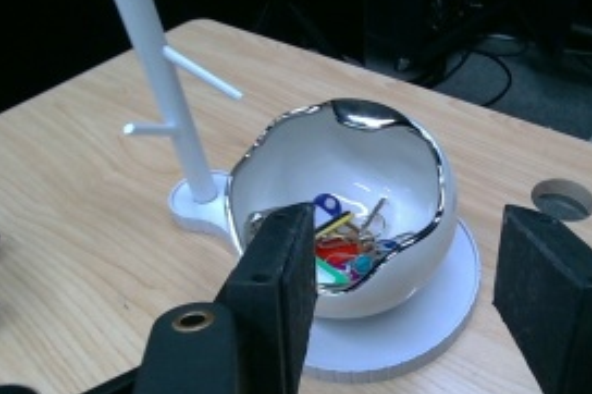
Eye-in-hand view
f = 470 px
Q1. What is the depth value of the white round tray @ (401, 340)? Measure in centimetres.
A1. 28

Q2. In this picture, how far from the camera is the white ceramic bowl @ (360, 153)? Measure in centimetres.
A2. 33

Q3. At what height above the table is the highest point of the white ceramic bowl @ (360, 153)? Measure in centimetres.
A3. 12

